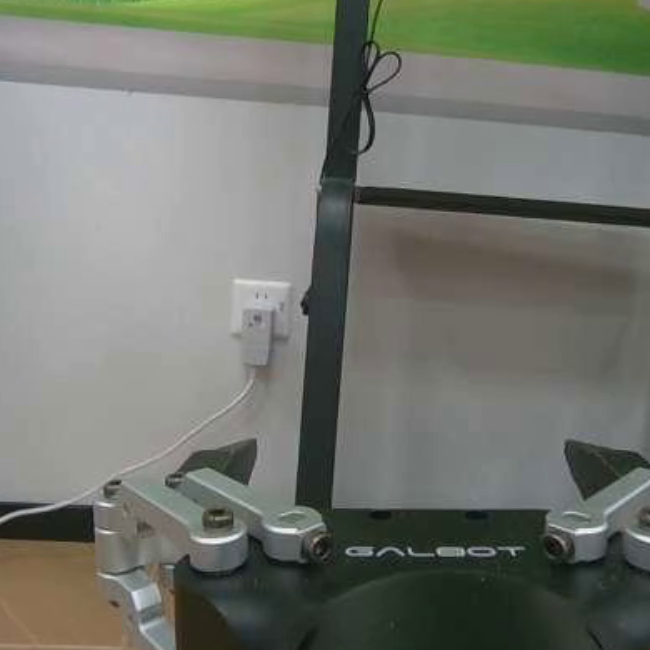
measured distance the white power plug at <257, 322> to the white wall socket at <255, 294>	4.7 cm
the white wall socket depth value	96.7 cm
